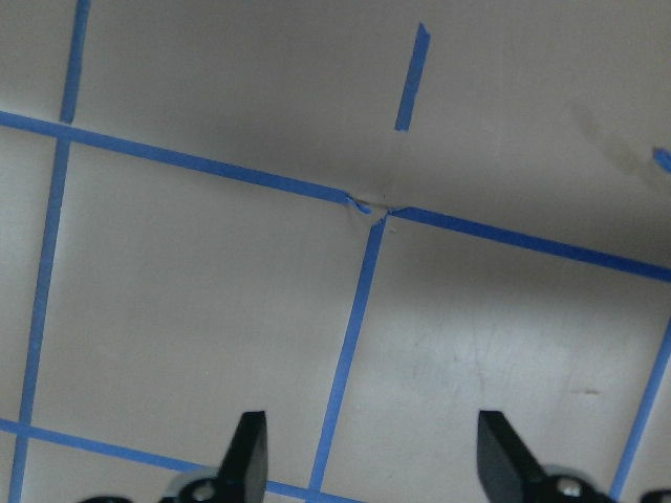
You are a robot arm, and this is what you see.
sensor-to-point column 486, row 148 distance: 0.355 m.
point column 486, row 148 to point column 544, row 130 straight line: 0.043 m.
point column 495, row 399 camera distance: 0.384 m.
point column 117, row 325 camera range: 0.378 m.
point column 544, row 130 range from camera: 0.353 m.
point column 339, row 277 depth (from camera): 0.370 m.
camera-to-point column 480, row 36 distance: 0.344 m.
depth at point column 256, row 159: 0.358 m.
